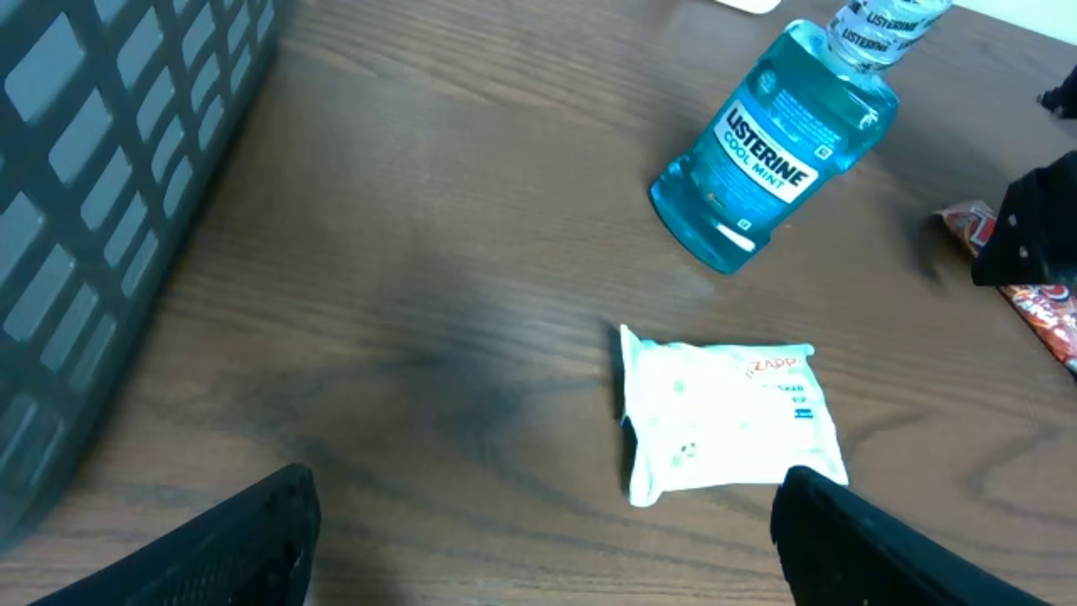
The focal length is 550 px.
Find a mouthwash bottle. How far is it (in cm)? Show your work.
Pixel: (778, 145)
Endpoints: (752, 68), (858, 159)
Size in the image = sqrt((858 - 752)^2 + (159 - 68)^2) = 140 px
True size: about 6.6 cm
Depth = focal length * true size / size in the image = 550 * 6.6 / 140 = 25.9 cm
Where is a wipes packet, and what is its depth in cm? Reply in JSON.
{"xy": [732, 419], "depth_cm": 27.0}
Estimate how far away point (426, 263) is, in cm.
29.0
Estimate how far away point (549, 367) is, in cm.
28.3
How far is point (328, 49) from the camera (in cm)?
34.0
